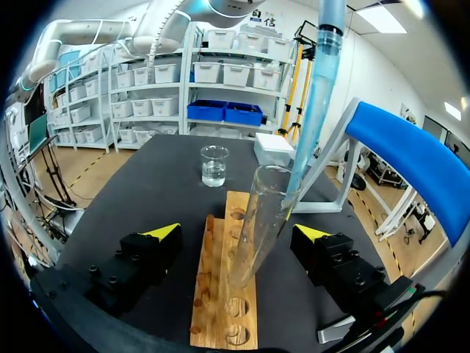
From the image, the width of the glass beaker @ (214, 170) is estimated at five centimetres.
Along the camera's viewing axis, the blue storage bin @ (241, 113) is one hundred sixty centimetres out.
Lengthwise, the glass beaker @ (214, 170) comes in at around ten centimetres.
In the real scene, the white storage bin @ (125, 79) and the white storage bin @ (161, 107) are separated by seventy-four centimetres, point to point.
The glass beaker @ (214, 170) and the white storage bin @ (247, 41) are one hundred sixty-four centimetres apart.
